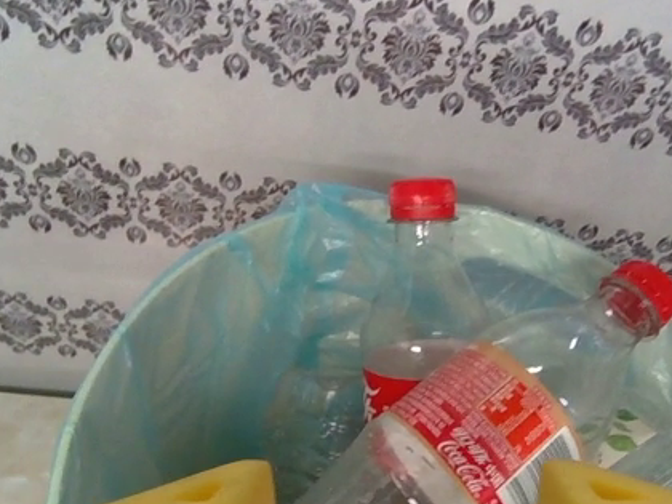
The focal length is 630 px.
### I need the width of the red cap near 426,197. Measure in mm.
18 mm

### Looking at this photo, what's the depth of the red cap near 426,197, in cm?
27.0 cm

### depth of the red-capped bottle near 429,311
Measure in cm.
32.5 cm

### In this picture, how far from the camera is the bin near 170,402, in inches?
10.0 in

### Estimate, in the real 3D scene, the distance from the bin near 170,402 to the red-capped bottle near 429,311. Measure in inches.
5.2 in

